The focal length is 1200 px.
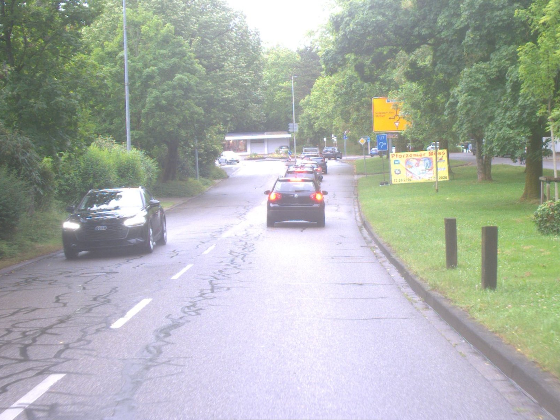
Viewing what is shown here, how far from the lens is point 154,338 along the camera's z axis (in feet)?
38.0

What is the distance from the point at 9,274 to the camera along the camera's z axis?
21.7 meters

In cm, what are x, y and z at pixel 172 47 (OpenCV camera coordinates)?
(-500, -755, 5594)

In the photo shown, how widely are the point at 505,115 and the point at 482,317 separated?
25247mm

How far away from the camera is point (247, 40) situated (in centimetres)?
6455

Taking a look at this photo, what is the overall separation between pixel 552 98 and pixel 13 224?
1440cm

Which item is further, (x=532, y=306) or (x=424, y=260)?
(x=424, y=260)

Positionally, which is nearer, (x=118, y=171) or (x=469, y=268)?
(x=469, y=268)

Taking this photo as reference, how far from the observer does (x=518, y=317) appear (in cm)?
1155

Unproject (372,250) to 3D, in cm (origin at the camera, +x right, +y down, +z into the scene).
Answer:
(190, 81, 2461)

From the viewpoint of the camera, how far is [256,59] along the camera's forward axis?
209 feet

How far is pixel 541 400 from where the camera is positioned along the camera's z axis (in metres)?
8.29

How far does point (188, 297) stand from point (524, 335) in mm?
5947

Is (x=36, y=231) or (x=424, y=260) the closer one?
(x=424, y=260)

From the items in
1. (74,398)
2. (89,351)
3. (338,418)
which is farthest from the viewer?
(89,351)

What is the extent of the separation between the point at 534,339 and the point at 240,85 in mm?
53358

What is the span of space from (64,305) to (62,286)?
3196mm

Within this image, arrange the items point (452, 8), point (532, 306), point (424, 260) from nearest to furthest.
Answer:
point (532, 306)
point (424, 260)
point (452, 8)

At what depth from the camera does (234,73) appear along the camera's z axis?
65.8m

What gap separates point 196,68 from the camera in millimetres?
57341

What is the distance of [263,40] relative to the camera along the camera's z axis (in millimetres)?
65003

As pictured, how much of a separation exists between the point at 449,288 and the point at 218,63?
176 ft

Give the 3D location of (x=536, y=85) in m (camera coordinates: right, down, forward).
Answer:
(6.69, -3.21, 31.19)
